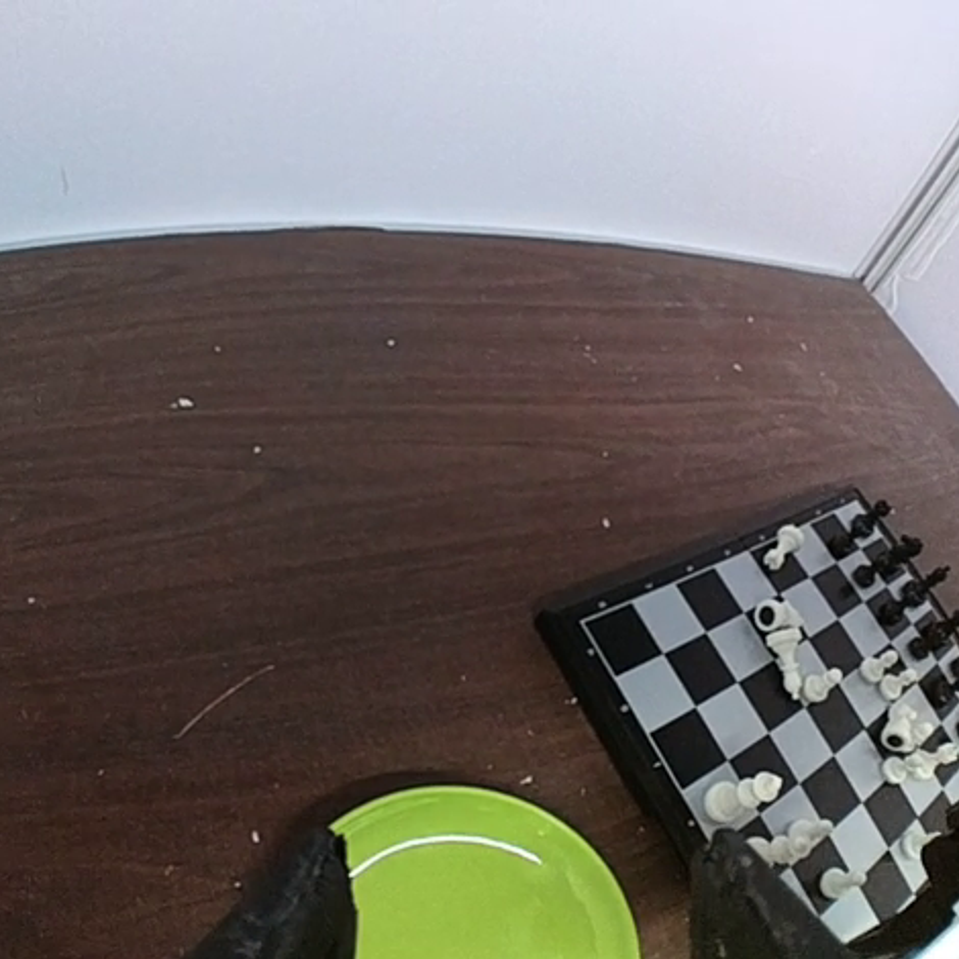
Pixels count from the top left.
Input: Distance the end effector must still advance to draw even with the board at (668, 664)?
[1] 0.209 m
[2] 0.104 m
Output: [1] 0.209 m
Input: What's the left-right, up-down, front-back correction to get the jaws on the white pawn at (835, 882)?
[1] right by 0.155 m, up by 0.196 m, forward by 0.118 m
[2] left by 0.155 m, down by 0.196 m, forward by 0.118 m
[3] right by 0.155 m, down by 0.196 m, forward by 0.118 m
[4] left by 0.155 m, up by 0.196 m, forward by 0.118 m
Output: [3] right by 0.155 m, down by 0.196 m, forward by 0.118 m
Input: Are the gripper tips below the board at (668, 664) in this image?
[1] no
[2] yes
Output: [2] yes
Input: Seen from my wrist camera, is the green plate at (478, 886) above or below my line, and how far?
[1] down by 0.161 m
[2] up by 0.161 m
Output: [1] down by 0.161 m
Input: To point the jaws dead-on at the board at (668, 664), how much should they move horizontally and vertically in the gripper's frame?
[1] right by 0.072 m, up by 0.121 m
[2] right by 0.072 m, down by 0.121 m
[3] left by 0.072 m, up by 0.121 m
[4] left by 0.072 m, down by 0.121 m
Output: [2] right by 0.072 m, down by 0.121 m
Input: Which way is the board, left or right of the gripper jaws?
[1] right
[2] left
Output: [1] right
